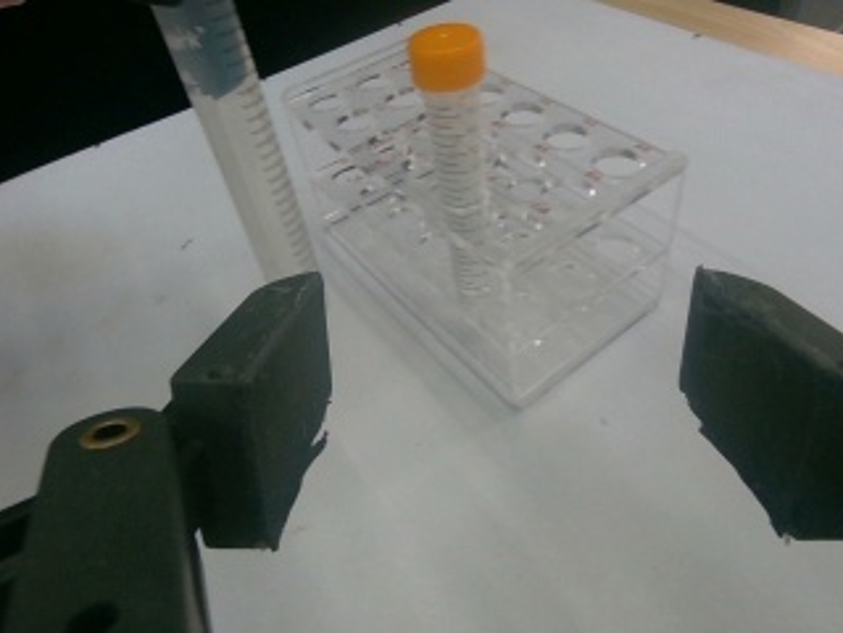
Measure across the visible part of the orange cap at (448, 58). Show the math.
Physical span ≈ 1.9 cm
Opposite edges: (412, 58), (483, 58)
Span in the image = 483 - 412 = 71 px
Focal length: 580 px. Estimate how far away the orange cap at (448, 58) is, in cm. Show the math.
Depth = focal length × physical span / span in the image = 580 × 1.9 / 71 = 15.5 cm
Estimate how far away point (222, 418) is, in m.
0.071
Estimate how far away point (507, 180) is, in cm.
19.5
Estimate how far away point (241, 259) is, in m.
0.291
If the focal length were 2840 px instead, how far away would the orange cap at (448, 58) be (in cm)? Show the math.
Depth = focal length × physical span / span in the image = 2840 × 1.9 / 71 = 76.0 cm
